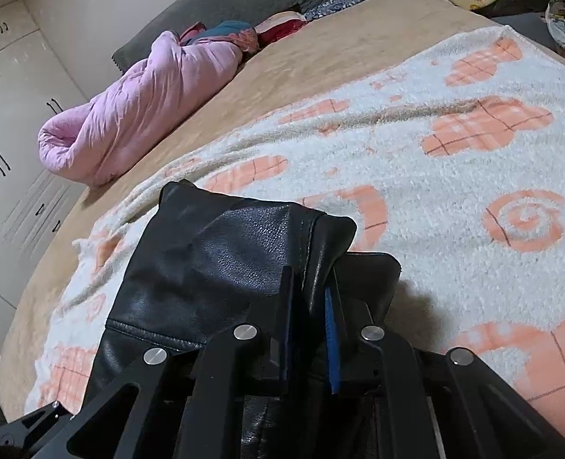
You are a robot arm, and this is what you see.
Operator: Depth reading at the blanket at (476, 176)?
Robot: Its depth is about 201 mm.
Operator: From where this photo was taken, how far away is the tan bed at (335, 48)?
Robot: It's roughly 675 mm from the lens.
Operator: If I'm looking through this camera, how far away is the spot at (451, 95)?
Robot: 279 mm from the camera.
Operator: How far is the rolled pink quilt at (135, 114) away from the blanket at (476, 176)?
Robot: About 1017 mm.
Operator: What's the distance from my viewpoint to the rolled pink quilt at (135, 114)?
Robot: The rolled pink quilt at (135, 114) sits about 868 mm away.
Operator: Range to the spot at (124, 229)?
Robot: Its depth is about 531 mm.
